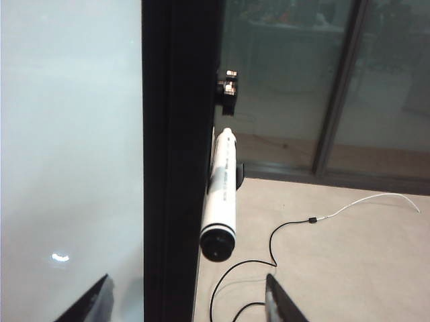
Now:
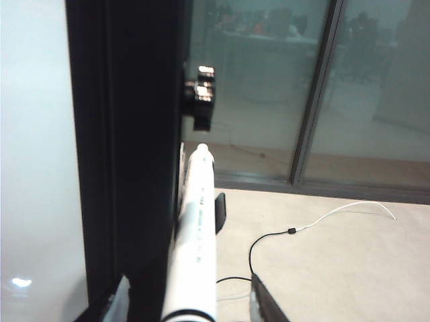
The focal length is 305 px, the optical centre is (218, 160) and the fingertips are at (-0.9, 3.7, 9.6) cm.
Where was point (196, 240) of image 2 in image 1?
[222, 189]
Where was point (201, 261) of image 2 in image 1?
[226, 200]
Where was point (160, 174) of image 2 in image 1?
[199, 144]
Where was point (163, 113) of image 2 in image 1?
[203, 102]
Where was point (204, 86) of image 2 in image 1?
[230, 84]
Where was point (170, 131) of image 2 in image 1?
[207, 114]
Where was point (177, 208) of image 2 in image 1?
[209, 170]
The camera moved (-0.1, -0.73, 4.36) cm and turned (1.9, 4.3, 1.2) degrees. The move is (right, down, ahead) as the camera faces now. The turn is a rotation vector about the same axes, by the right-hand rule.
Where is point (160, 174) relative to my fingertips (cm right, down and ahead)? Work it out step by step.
In image 1: (199, 144)
Lens distortion: small
Without the rotation = (199, 144) rotated by (-1.9, -4.3, -1.2) degrees = (176, 155)
Shift in y = 155 - 174 = -19 px
Pixels from centre = 155 - 160 = -5 px
Depth = (focal length * move down - pixels from centre * move ahead) / shift = (305 * (-0.73) - (-5) * 4.36) / (-19) = (-222.65 - (-21.8)) / (-19) = -200.85 / (-19) = 10.6 cm
Right of the camera = (x - centre x) * depth / focal length = (160 - 218) * 10.6 / 305 = -2.0 cm
Down from the camera = (y - centre y) * depth / focal length = (174 - 160) * 10.6 / 305 = 0.5 cm
From the fingertips = (right, down, depth) - fingertips = (-2.0, 0.5, 10.6) - (-0.9, 3.7, 9.6) = (-1.1, -3.2, 1.0) cm
Between the fingers? no
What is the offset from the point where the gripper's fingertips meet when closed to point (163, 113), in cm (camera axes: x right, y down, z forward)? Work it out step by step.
In image 1: (203, 102)
Lens distortion: small
Without the rotation = (203, 102) rotated by (-1.9, -4.3, -1.2) degrees = (179, 113)
Shift in x = 179 - 163 = 16 px
Pixels from centre = 179 - 218 = -39 px
Depth = (focal length * move right - pixels from centre * move ahead) / shift = (305 * (-0.1) - (-39) * 4.36) / 16 = (-30.5 - (-170.04)) / 16 = 139.54 / 16 = 8.7 cm
Right of the camera = (x - centre x) * depth / focal length = (163 - 218) * 8.7 / 305 = -1.6 cm
Down from the camera = (y - centre y) * depth / focal length = (113 - 160) * 8.7 / 305 = -1.3 cm
From the fingertips = (right, down, depth) - fingertips = (-1.6, -1.3, 8.7) - (-0.9, 3.7, 9.6) = (-0.7, -5.0, -0.9) cm
Between the fingers? no
